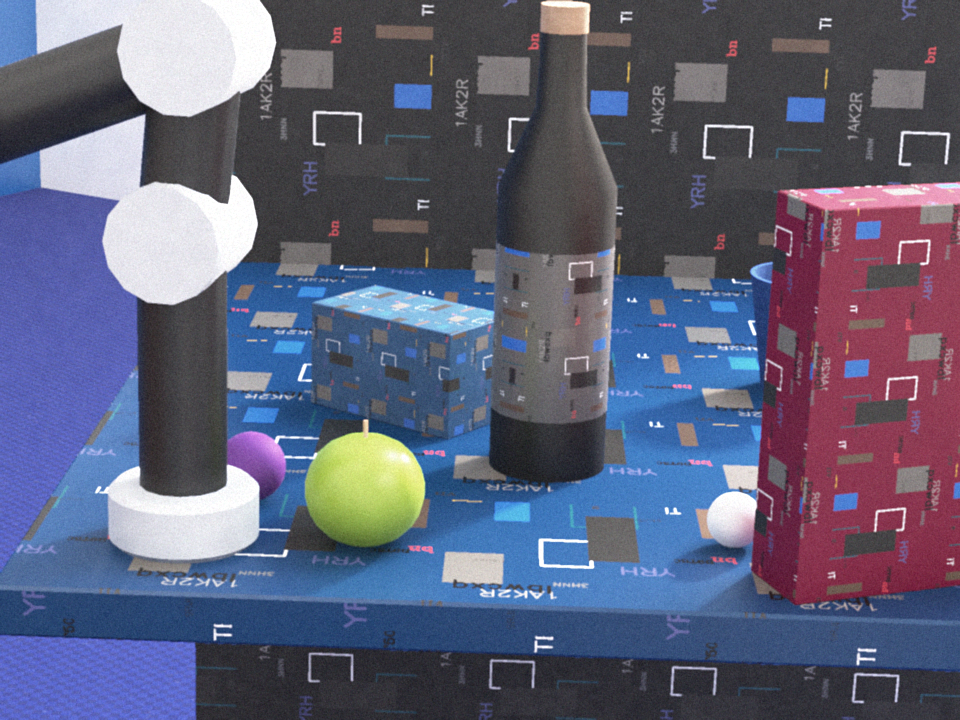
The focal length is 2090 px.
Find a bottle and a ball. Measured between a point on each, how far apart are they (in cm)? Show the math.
Bottle: at (554, 274), depth ≈ 130.8 cm
Ball: at (732, 519), depth ≈ 122.6 cm
Offset across the image ≈ 17.8 cm
Depth offset = 130.8 - 122.6 = 8.2 cm
Total distance = √(offset across the image² + depth offset²) = √(17.8² + 8.2²) = 19.6 cm
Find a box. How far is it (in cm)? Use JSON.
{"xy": [403, 360], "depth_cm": 143.4}
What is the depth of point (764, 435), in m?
1.180
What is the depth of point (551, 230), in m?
1.301
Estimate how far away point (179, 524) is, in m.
1.182
